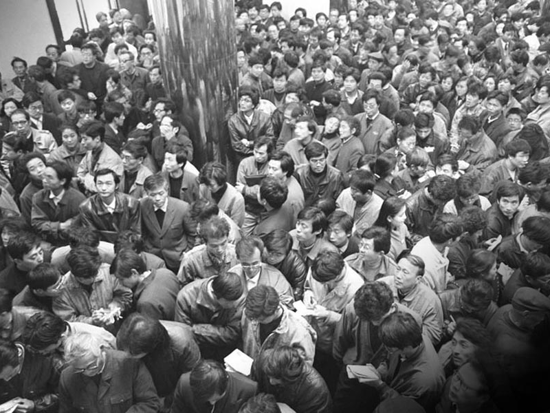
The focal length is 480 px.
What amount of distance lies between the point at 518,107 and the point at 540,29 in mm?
4160

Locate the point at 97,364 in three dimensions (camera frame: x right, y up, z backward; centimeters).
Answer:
(-101, -90, -277)

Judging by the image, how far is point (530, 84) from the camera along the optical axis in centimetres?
641

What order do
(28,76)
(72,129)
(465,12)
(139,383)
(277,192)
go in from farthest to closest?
(465,12) > (28,76) > (72,129) > (277,192) > (139,383)

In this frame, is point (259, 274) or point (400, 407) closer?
point (400, 407)

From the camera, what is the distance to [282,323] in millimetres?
2910

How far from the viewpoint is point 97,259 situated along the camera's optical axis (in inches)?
130

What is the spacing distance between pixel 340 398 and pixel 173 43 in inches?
156

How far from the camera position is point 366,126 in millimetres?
5691

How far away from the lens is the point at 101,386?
2.78m

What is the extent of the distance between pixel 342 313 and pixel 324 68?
454 centimetres

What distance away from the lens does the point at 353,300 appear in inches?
116

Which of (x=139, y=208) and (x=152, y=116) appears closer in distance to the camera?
(x=139, y=208)

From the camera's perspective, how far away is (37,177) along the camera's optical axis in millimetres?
4392

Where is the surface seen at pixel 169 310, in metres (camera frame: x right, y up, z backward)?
(-0.72, -0.70, -3.30)

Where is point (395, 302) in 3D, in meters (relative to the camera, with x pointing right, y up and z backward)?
(0.74, -0.59, -2.96)

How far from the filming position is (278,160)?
14.2ft

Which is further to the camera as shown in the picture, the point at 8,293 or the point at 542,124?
the point at 542,124

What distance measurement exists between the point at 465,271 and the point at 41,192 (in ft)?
11.6

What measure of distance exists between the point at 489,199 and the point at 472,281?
1714 mm

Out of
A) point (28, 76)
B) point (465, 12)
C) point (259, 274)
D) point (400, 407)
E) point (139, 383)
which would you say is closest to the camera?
point (400, 407)

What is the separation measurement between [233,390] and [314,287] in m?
1.00

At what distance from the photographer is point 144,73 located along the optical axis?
23.8 ft
